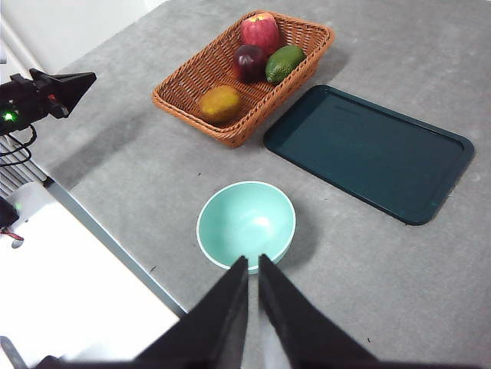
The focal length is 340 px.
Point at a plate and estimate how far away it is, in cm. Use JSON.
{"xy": [368, 149], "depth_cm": 50.3}
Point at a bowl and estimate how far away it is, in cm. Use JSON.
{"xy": [245, 223], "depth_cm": 46.4}
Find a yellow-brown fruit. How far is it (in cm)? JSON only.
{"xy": [220, 103], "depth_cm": 54.1}
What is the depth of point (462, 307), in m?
0.368
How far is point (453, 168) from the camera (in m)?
0.459
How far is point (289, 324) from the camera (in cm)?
7.8
